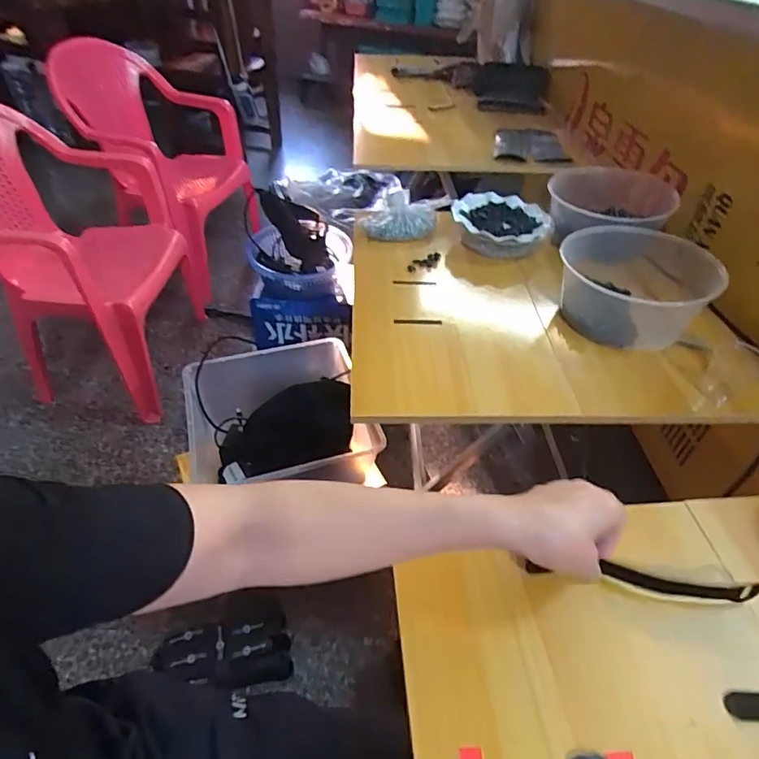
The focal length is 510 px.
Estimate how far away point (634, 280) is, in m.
0.74
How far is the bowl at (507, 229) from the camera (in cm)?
98.7
